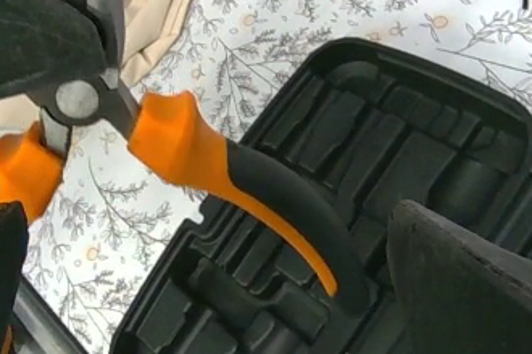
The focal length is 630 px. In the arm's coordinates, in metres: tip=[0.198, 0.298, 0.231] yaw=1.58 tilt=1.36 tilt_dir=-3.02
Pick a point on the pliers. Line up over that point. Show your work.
Pliers: pixel (166, 132)
Where the gripper would land: (421, 341)
Offset right in the image ≈ -0.002 m
Offset up in the image ≈ 0.017 m
Image right, in the arm's axes = (cos(yaw), sin(yaw)) = (cos(1.58), sin(1.58)) = (-0.009, 1.000)
Image up, in the arm's axes = (-sin(yaw), cos(yaw)) = (-1.000, -0.009)
Move = offset right × image right + offset up × image up = -0.002 × (-0.009, 1.000) + 0.017 × (-1.000, -0.009) = (-0.017, -0.002) m
Target = tip + move = (0.198, 0.298) + (-0.017, -0.002) = (0.181, 0.296) m
Distance to move = √((-0.017)² + (-0.002)²) = 0.017 m
Lined up to begin with (within 0.02 m)? 0.017 < 0.02, so yes
